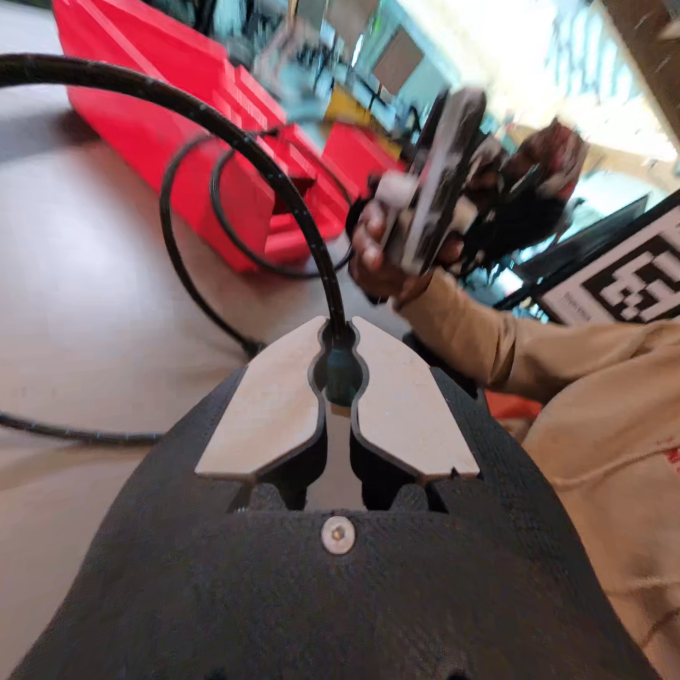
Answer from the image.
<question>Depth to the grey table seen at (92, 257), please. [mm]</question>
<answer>The grey table seen at (92, 257) is at a depth of 230 mm.</answer>
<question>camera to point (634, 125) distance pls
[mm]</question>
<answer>Relative to the camera, point (634, 125) sits at a depth of 4202 mm.</answer>
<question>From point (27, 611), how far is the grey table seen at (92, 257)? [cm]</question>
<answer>As the crow flies, point (27, 611) to the grey table seen at (92, 257) is 22.2 cm.</answer>
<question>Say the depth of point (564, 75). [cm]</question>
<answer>Point (564, 75) lies at roughly 404.9 cm from the camera.</answer>
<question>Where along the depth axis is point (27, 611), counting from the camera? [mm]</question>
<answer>Point (27, 611) appears at a camera distance of 122 mm.</answer>
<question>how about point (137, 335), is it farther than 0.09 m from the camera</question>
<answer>Yes.</answer>
